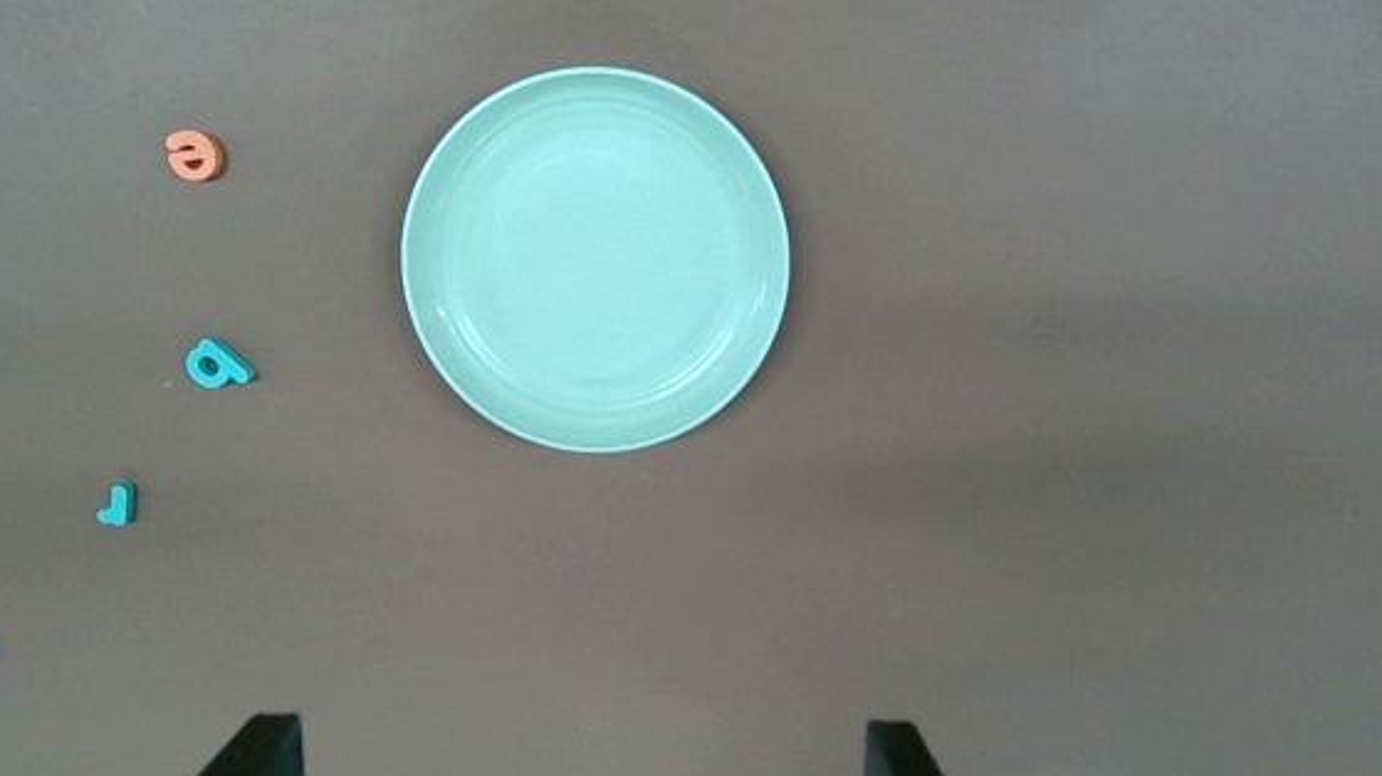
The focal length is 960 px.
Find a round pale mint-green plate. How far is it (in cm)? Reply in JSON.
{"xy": [597, 231], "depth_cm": 50.2}
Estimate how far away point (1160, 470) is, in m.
0.545
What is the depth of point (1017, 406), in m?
0.535
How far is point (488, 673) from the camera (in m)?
0.585
